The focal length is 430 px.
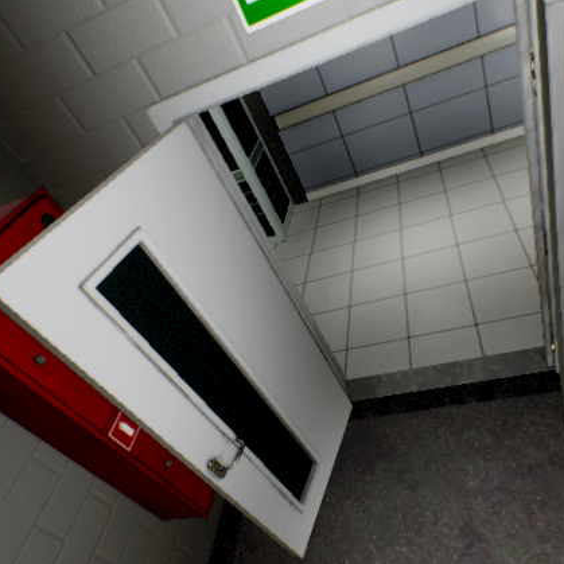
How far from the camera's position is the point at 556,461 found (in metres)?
2.08

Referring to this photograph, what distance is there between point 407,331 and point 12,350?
2506 mm

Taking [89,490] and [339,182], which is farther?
[339,182]

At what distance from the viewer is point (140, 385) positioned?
1580 millimetres

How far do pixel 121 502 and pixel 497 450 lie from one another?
1992 mm

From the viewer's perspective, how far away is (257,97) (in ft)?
16.3

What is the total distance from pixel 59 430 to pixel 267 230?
141 inches

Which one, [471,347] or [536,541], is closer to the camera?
[536,541]

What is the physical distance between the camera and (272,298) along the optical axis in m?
2.25

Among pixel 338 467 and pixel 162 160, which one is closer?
pixel 162 160

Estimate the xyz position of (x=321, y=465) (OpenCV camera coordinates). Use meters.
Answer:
(0.25, 1.11, 2.54)

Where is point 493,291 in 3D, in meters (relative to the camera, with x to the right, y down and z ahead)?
(1.63, 0.07, 3.14)

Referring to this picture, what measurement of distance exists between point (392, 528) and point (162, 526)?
4.05ft

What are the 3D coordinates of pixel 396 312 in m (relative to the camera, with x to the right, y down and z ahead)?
(0.95, 0.26, 3.44)

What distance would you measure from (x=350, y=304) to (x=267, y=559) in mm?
2048

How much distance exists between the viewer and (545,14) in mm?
1088

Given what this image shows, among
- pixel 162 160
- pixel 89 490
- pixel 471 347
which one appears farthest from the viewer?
pixel 471 347

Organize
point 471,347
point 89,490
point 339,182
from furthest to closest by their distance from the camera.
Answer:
point 339,182 > point 471,347 > point 89,490

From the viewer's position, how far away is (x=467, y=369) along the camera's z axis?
8.99 feet

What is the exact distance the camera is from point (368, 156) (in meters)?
5.18

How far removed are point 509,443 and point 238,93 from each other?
2250mm

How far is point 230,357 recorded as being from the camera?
1.98 m

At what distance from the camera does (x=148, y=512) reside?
2.29 metres
